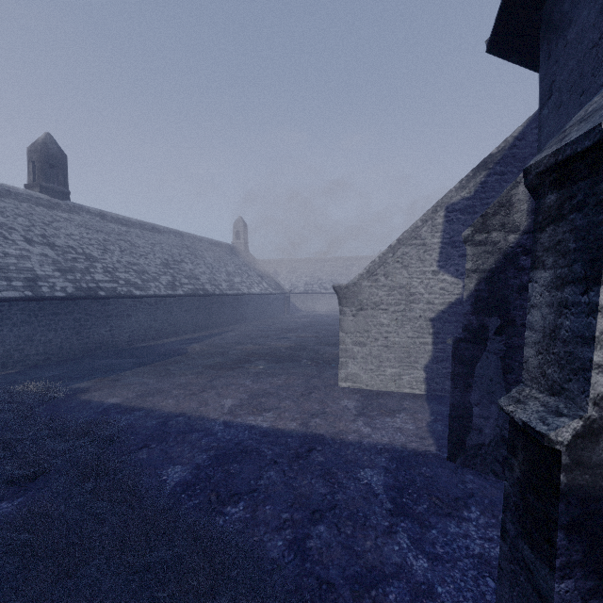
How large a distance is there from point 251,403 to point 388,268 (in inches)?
223

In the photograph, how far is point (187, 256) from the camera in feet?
87.0

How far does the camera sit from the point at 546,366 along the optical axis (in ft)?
7.16

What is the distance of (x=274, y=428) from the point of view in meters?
6.84

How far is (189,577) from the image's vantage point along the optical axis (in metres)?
2.99

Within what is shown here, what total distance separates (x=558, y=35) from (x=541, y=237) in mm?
3968

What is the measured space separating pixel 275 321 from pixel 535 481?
28.8 meters

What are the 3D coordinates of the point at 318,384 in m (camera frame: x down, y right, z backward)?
(2.76, 0.58, -9.99)

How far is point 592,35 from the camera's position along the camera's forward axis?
10.9 feet

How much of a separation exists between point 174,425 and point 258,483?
122 inches

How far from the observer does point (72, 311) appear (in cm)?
1409

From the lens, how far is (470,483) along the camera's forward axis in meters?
4.86

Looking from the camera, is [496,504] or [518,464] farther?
[496,504]

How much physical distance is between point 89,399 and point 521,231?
11057 millimetres

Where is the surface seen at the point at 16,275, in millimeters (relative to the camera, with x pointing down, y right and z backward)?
(-1092, -12008, -12703)

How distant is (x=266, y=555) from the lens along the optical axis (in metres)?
3.40

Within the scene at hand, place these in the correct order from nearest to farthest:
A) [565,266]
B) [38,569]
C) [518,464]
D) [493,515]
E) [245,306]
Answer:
[565,266] → [518,464] → [38,569] → [493,515] → [245,306]

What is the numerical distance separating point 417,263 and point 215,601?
28.0 feet

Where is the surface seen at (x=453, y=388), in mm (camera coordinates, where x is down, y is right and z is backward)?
(1568, 2738, -5426)

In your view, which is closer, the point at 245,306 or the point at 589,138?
the point at 589,138

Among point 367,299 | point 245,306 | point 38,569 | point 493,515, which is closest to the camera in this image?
point 38,569

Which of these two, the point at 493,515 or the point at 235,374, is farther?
the point at 235,374

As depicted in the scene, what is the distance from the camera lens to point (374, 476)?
506 cm
